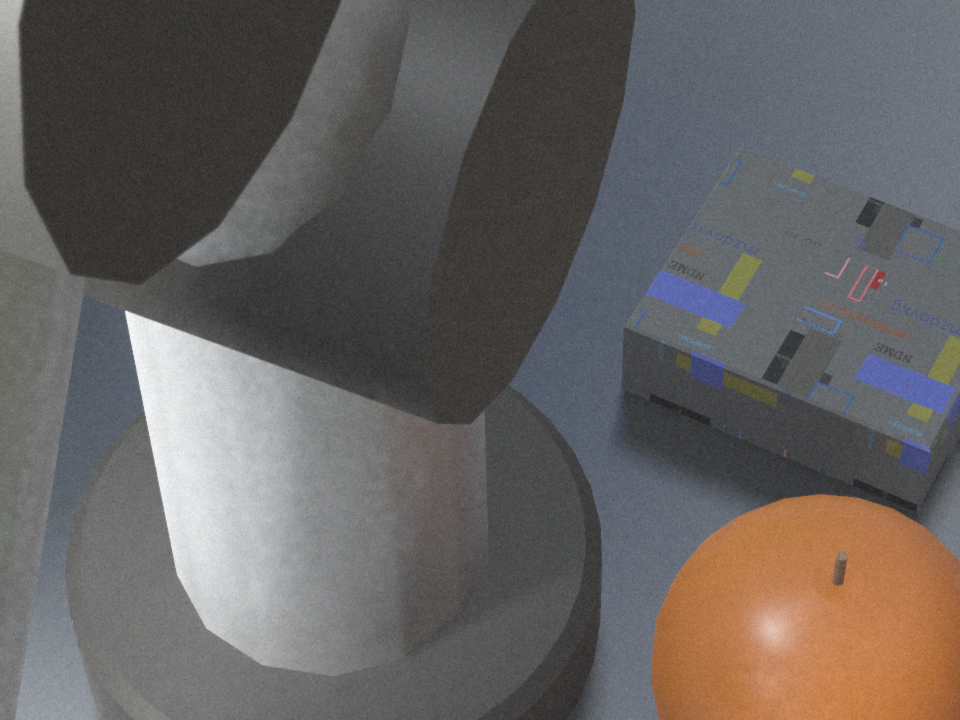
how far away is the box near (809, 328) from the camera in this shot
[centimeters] 69.2
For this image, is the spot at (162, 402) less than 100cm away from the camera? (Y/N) Y
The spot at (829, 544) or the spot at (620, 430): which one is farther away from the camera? spot at (620, 430)
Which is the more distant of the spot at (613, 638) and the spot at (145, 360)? spot at (613, 638)
